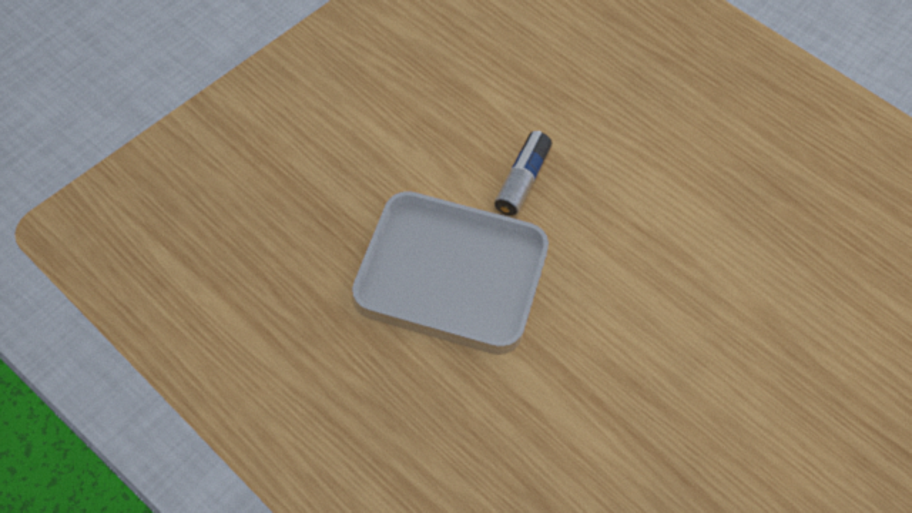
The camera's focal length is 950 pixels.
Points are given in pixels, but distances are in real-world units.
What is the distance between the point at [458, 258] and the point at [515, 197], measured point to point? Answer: 1.7 inches.
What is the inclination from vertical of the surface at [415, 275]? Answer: 90°.
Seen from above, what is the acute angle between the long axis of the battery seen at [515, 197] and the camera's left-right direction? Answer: 66°.
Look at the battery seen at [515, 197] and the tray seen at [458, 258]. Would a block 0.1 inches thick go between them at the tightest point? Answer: Yes.
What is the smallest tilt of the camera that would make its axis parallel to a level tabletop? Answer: 60°.
